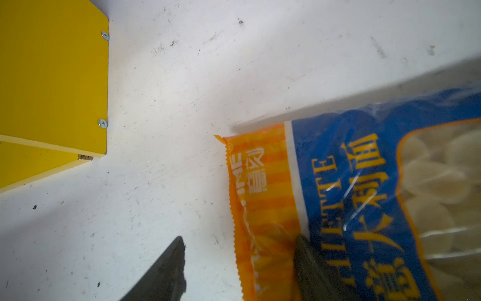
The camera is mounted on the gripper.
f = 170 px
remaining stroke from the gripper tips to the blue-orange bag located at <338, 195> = 0.5 cm
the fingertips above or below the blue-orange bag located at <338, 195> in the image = below
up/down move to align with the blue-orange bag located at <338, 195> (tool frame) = up by 2.8 cm
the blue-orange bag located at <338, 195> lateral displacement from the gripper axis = right by 5.2 cm
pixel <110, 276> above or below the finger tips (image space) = below
